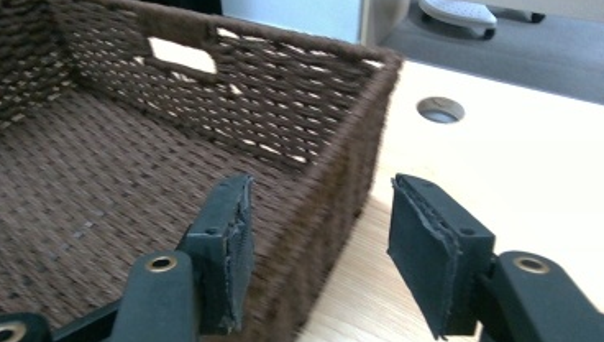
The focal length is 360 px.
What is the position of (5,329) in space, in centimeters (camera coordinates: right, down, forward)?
(-4.5, 2.4, 5.2)

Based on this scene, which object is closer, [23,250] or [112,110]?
[23,250]

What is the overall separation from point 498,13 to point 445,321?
7.408 ft

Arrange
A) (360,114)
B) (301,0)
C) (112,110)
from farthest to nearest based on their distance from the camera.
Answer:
(301,0), (112,110), (360,114)

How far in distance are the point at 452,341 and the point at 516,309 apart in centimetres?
18.7

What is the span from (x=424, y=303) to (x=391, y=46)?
5.834ft

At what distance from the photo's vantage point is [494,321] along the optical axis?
2.57 inches

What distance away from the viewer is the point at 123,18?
1.025ft

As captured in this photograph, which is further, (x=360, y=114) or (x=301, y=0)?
(x=301, y=0)

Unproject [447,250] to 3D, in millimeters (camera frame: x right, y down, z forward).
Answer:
(29, 16, 73)

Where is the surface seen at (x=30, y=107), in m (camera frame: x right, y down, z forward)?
(-0.289, -0.067, 0.369)

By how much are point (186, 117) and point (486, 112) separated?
0.309 m

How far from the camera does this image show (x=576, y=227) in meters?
0.274

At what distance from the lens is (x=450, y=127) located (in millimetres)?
364

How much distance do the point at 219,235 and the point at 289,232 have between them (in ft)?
0.269

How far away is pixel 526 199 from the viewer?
11.63 inches

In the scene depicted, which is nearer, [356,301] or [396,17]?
[356,301]

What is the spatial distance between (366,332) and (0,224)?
0.965 feet

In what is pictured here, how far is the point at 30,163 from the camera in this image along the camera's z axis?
324 millimetres

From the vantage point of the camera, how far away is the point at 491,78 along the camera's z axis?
1493 millimetres

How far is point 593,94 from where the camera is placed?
4.570 feet

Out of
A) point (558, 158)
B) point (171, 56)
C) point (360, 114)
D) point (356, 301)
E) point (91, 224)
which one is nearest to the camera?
point (360, 114)

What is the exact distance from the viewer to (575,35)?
1.723 metres
